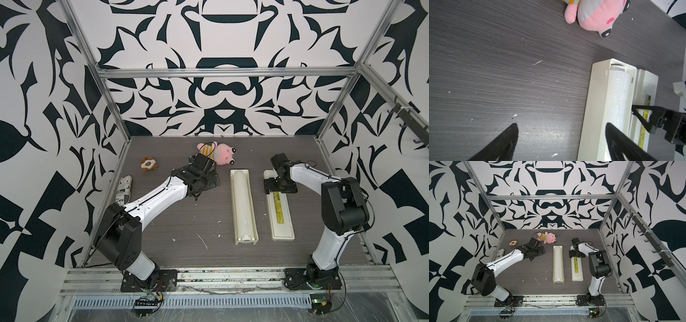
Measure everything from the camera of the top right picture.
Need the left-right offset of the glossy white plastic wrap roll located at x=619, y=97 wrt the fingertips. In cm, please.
14 cm right

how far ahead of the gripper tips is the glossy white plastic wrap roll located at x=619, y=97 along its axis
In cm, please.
11 cm

